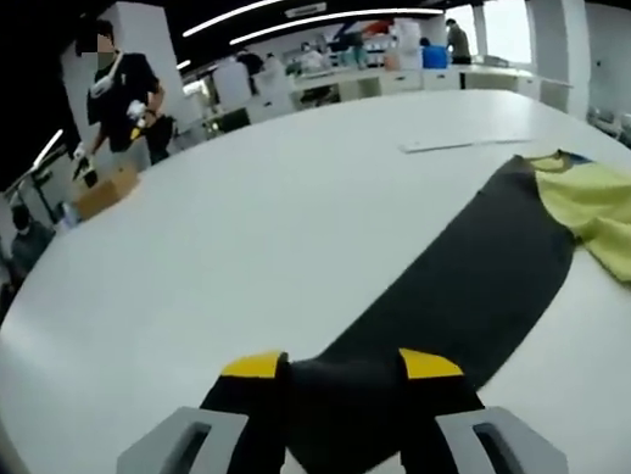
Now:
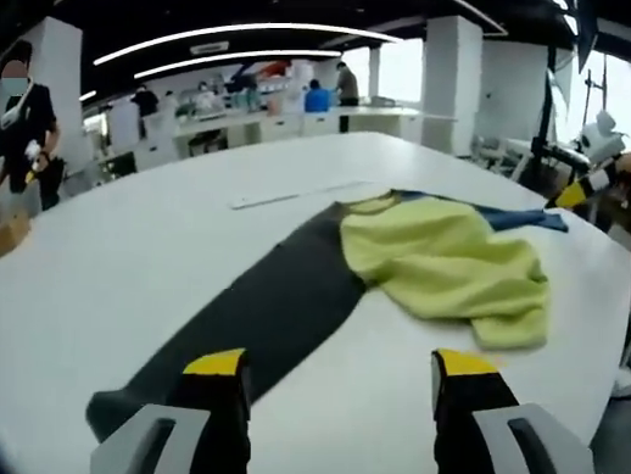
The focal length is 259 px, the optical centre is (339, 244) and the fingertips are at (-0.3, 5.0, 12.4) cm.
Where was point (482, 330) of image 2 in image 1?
out of view
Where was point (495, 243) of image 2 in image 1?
out of view
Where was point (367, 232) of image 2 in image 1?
[563, 188]
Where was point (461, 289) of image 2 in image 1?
out of view
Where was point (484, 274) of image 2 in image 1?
out of view
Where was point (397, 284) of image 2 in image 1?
[599, 244]
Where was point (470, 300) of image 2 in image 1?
out of view
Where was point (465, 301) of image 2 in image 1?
out of view
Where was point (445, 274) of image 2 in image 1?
out of view
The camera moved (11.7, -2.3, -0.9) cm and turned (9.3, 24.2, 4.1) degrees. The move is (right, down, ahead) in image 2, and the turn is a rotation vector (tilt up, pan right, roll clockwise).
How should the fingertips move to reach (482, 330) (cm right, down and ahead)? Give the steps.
Same point in image 1: out of view, so can't triangulate
Estimated depth ~ 21.2 cm
Right of the camera ~ 13.8 cm
Down from the camera ~ 8.3 cm
From the fingertips = (right, down, depth) - fingertips = (13.8, 8.3, 21.2) - (-0.3, 5.0, 12.4) = (14.1, 3.3, 8.8) cm
Would the fingertips close on that exact spot? no
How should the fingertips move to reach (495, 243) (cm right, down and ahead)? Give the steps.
Same point in image 1: out of view, so can't triangulate
Estimated depth ~ 26.0 cm
Right of the camera ~ 17.9 cm
Down from the camera ~ -0.1 cm
From the fingertips = (right, down, depth) - fingertips = (17.9, -0.1, 26.0) - (-0.3, 5.0, 12.4) = (18.2, -5.1, 13.6) cm
Would the fingertips close on that exact spot? no
